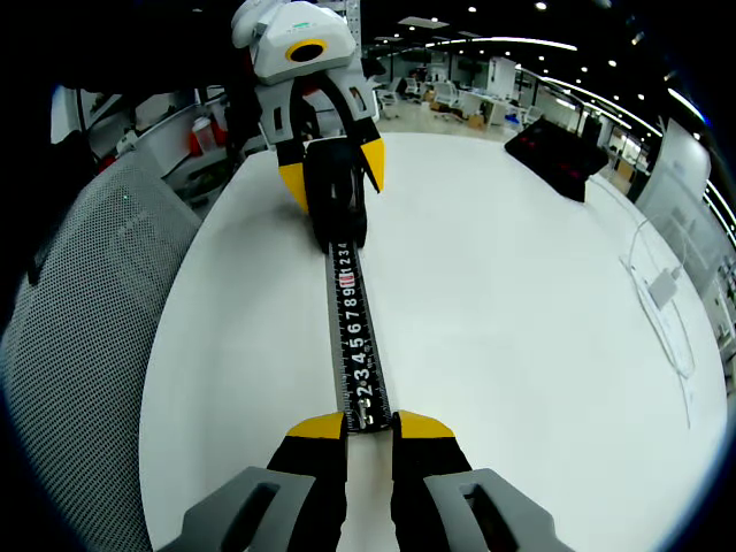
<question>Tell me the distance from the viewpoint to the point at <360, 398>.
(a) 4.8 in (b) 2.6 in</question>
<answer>a</answer>
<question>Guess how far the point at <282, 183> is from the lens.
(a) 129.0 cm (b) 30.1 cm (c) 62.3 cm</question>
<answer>b</answer>
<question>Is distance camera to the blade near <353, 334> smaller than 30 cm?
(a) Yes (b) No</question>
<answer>a</answer>
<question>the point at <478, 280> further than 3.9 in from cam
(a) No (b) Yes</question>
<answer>b</answer>
